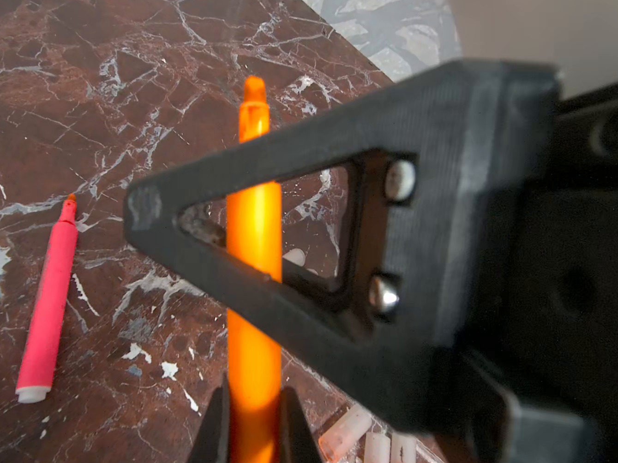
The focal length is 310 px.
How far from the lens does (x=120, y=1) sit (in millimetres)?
334

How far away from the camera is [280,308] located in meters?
0.069

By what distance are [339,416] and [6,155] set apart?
0.977 feet

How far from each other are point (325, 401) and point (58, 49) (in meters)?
0.373

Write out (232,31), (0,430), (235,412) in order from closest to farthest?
(235,412)
(0,430)
(232,31)

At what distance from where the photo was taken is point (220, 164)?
6.9 centimetres

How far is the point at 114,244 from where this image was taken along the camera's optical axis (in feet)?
0.664

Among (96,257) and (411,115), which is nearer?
(411,115)

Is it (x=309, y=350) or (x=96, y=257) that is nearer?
(x=309, y=350)

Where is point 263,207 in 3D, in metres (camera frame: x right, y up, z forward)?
(-0.014, 0.006, 0.087)

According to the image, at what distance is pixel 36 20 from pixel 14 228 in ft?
0.739

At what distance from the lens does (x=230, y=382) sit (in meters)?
0.087

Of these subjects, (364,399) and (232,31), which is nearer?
(364,399)

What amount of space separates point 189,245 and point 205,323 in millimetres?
154

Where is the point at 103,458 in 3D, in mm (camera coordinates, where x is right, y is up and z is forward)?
(-109, -113, 149)

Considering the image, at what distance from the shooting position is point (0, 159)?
19.0 cm

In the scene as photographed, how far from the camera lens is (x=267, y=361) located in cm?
8.6

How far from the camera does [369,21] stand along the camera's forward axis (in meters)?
0.589

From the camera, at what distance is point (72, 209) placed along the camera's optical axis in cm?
19.1

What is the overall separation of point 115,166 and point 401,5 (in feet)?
1.780

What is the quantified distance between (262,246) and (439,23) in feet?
1.959

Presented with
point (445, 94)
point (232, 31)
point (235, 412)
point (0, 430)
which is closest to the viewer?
point (445, 94)

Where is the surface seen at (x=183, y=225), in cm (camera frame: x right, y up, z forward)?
(-3.2, 0.1, 7.5)
